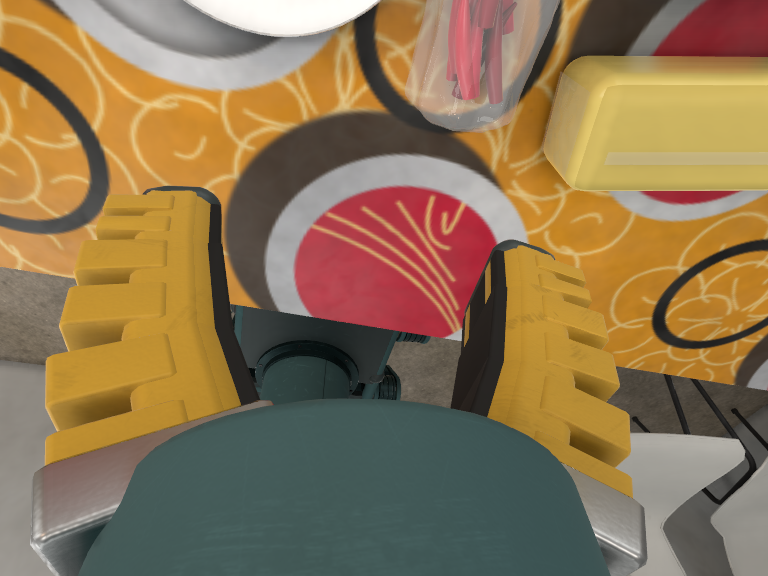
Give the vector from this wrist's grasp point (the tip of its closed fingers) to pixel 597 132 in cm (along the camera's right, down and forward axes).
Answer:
(12.3, -8.1, 11.0)

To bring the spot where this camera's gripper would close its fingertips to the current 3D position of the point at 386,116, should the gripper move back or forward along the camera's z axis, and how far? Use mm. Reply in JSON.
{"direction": "forward", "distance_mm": 160}

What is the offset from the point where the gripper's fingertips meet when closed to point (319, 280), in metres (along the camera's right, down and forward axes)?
(-0.048, -0.004, 0.246)

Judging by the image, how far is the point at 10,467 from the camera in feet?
4.112

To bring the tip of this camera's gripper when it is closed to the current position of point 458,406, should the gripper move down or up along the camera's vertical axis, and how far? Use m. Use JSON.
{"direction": "down", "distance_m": 0.030}

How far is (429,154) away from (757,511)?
1.893 metres

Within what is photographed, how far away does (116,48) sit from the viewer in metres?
0.247

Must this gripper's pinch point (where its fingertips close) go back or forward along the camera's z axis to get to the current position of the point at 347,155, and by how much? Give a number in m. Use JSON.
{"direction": "forward", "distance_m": 0.176}

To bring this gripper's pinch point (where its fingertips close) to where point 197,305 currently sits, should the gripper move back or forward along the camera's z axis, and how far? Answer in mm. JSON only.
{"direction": "back", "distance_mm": 42}

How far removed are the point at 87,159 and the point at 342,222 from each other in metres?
0.178

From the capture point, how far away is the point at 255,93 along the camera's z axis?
26.6 centimetres

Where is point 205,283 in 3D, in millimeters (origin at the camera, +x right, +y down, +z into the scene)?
(-34, -1, 82)

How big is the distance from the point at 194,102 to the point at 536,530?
0.299 metres

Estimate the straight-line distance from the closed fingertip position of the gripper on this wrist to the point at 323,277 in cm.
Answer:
24.8

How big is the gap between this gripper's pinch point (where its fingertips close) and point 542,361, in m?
0.055

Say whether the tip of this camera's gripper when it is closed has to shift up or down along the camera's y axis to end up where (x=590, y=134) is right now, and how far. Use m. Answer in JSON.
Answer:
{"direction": "up", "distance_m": 0.081}

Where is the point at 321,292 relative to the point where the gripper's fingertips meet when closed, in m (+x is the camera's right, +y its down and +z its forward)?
(-0.047, 0.007, 0.255)

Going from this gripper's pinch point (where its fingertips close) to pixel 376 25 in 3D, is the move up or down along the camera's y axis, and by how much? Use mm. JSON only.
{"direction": "up", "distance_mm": 149}

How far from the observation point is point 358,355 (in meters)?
0.792

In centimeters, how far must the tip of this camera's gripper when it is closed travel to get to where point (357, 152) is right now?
19.7
